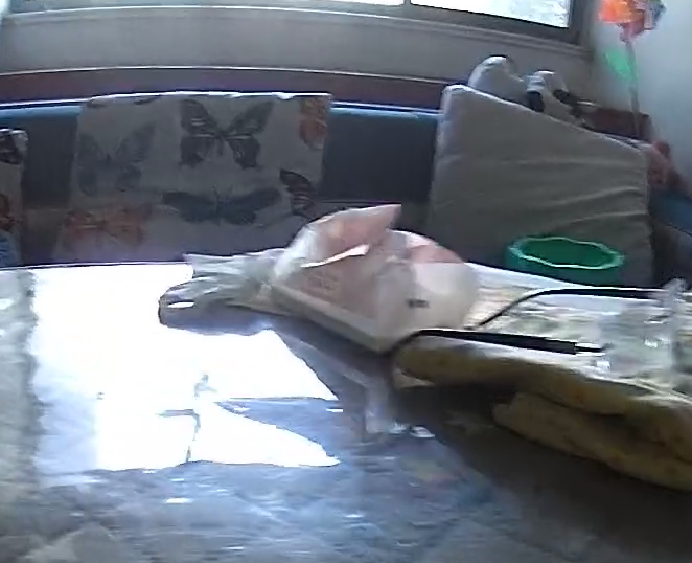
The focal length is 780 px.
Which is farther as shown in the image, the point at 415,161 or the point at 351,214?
the point at 415,161

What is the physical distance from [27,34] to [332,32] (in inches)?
39.92

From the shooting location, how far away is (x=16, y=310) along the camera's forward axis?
0.499 m

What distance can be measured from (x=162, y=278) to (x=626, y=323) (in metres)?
0.334

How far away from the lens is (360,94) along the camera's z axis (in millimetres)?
2304

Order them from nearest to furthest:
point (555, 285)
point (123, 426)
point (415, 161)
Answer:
point (123, 426) → point (555, 285) → point (415, 161)

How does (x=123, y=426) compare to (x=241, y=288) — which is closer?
(x=123, y=426)

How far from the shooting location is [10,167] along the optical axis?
1.748 m

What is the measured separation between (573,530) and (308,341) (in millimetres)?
218

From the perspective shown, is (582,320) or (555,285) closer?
(582,320)

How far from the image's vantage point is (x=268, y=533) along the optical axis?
277 mm

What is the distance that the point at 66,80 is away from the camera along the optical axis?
2.133 meters

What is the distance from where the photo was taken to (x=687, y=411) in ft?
1.051

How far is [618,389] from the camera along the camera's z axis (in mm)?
339

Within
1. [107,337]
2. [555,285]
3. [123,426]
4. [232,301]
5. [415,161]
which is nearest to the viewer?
[123,426]

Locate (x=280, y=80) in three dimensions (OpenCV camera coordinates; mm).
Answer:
(-188, -604, 2258)

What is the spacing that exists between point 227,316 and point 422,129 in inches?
61.07

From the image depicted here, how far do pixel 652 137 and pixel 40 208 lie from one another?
1788 millimetres

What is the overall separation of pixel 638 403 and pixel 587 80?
8.750 ft

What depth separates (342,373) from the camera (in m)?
0.430

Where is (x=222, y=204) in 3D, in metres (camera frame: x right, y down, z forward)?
(-0.284, -0.184, 1.800)

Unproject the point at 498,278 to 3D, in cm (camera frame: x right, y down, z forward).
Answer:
(12.4, -0.4, 63.7)

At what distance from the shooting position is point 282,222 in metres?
1.830
